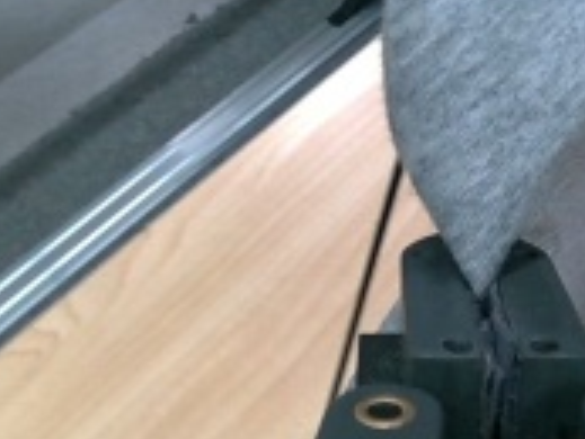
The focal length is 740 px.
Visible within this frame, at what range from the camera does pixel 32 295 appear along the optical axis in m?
1.185

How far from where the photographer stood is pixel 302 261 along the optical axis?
38.7cm

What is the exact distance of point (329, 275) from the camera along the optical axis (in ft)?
1.241

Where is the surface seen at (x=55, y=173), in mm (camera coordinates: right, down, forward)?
(-397, -76, 1323)

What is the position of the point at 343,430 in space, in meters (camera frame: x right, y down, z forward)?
(0.005, 0.020, 0.068)

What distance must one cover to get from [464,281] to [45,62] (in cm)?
152.5

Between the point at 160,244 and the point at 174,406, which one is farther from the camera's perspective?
the point at 160,244

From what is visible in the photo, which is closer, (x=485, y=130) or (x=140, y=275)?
(x=485, y=130)

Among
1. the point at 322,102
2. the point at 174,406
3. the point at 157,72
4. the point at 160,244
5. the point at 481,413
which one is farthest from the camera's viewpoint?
the point at 157,72

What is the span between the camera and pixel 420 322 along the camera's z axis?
8.7cm

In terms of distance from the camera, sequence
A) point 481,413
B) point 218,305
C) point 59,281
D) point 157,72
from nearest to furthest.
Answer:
point 481,413
point 218,305
point 59,281
point 157,72

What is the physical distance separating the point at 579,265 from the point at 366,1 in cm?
136.6

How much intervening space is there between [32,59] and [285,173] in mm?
1239

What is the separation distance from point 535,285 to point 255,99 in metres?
1.267

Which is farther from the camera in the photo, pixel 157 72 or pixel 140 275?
pixel 157 72

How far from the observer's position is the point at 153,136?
133.0 centimetres

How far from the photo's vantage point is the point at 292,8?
1.474 metres

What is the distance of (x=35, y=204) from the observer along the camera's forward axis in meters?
1.290

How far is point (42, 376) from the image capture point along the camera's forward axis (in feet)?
1.246

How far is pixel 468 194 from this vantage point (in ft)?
0.310

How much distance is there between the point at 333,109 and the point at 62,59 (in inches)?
46.45

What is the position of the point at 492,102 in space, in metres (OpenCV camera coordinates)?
(0.025, -0.015, 0.091)

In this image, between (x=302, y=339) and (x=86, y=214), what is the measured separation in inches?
37.44
